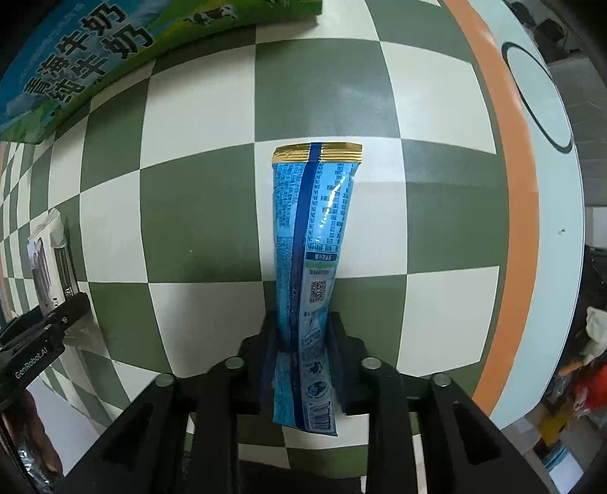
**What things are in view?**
Blue sachet, green and blue package, checkered surface, black grippers

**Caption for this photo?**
Robot gripper at a slim packet on a checkered surface

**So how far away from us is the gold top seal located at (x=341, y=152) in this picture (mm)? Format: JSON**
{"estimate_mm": 99}

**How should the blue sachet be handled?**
Grip it gently to avoid bursting it

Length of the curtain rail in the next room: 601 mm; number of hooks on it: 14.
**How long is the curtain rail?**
The curtain rail is 601 mm long.

